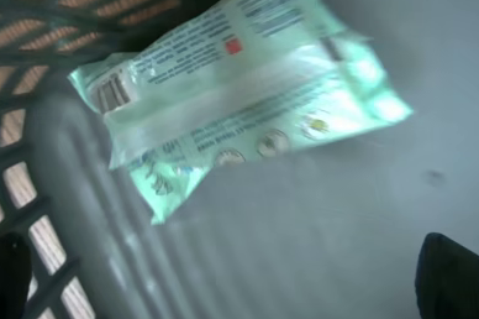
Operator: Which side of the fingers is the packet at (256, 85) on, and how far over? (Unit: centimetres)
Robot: right 1.6 centimetres
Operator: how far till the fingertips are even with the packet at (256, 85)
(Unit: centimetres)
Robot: 7.4 centimetres
